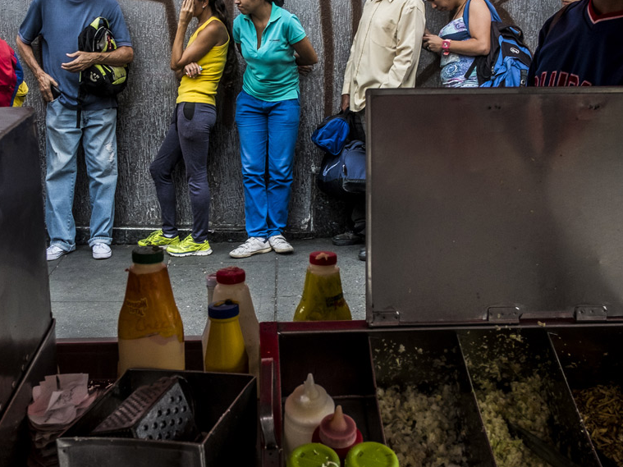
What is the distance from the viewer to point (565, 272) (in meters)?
1.54

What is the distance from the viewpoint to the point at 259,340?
4.92 ft

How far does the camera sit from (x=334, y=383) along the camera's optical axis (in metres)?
1.56

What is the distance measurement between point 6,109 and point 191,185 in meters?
3.87

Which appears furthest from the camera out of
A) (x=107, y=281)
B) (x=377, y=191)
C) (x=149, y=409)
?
(x=107, y=281)

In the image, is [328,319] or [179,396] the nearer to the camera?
[179,396]

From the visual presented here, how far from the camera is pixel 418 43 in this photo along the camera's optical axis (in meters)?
5.03

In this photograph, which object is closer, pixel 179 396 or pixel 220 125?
pixel 179 396

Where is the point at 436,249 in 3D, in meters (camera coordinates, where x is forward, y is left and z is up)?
(1.50, -0.24, -0.03)

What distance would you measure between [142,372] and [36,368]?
8.0 inches

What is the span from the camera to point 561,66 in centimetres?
209

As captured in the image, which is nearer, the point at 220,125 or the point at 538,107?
the point at 538,107

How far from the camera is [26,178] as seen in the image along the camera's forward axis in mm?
1363

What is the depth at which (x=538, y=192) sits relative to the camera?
4.94 feet

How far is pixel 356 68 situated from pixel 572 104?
3860 mm

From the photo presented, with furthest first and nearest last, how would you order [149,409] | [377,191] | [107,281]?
[107,281], [377,191], [149,409]

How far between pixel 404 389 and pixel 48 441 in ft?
2.19

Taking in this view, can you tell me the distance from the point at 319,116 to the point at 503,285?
4215mm

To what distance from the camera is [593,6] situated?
6.66 ft

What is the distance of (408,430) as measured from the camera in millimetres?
1444

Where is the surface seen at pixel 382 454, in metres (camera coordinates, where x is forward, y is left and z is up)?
(1.19, -0.11, -0.33)

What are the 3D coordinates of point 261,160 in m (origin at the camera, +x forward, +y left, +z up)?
(5.38, 0.35, 0.51)

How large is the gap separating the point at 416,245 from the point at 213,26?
3.95 m
